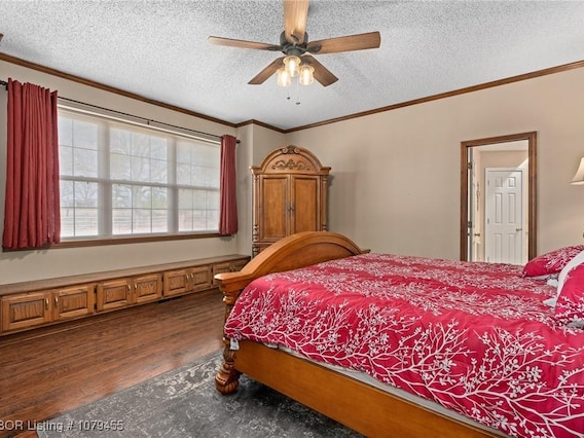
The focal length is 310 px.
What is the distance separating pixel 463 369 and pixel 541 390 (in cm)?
23

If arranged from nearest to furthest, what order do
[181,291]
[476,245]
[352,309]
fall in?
[352,309]
[181,291]
[476,245]

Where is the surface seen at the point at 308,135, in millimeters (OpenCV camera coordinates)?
(295, -1459, 5355)

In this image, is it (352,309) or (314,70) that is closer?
(352,309)

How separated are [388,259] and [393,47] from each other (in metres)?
1.94

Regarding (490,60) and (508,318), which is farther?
(490,60)

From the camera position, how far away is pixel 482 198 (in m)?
5.38

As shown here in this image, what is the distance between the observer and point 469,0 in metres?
2.19

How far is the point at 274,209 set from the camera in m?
4.56

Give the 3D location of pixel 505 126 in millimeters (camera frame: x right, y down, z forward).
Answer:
(2444, -1054, 3515)

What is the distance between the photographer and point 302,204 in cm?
457

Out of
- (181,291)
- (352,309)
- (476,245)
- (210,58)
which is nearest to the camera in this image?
(352,309)

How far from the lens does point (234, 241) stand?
532 cm

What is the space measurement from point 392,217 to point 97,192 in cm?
387

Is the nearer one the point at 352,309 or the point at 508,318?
the point at 508,318

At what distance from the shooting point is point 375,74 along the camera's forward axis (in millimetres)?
3356

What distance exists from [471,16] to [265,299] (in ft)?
8.55

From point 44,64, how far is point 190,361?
3.33 m

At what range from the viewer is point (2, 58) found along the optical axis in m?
3.00

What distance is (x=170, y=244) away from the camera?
4.42 m

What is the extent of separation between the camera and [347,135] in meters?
4.85

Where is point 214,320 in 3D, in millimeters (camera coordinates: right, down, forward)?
(-874, 1140, 3466)

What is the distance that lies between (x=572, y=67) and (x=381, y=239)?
9.05 feet
